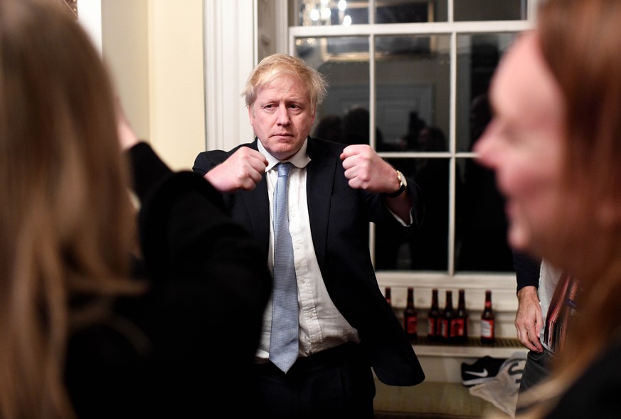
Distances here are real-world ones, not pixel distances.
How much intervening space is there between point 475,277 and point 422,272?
0.24m

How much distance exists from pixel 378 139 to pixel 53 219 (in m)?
2.44

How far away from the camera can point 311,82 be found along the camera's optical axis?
5.89ft

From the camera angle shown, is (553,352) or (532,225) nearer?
(532,225)

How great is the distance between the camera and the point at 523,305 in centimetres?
184

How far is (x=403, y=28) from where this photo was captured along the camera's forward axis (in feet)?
9.39

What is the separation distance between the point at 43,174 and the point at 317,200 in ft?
3.74

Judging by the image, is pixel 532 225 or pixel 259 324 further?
pixel 259 324

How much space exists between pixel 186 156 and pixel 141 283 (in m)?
1.91

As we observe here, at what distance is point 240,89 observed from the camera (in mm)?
2484

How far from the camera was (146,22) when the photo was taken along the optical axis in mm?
2453

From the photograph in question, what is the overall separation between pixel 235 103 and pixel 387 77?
2.67ft

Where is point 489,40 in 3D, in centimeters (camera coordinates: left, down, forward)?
(-80, -76, 288)

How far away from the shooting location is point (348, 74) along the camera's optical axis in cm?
293

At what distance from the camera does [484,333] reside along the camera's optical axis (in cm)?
276

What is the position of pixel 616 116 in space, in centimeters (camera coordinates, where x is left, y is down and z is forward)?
(-23, -7, 48)

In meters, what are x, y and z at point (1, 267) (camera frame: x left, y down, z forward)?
(0.27, 0.05, 0.57)

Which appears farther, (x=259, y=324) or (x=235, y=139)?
(x=235, y=139)

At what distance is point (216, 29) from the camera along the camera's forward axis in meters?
2.48

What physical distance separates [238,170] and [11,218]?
85 cm

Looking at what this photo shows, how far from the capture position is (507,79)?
537mm

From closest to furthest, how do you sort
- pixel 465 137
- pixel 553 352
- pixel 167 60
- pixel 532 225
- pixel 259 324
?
pixel 532 225
pixel 259 324
pixel 553 352
pixel 167 60
pixel 465 137

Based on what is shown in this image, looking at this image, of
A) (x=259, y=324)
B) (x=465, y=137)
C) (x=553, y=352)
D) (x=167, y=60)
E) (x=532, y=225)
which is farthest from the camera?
(x=465, y=137)
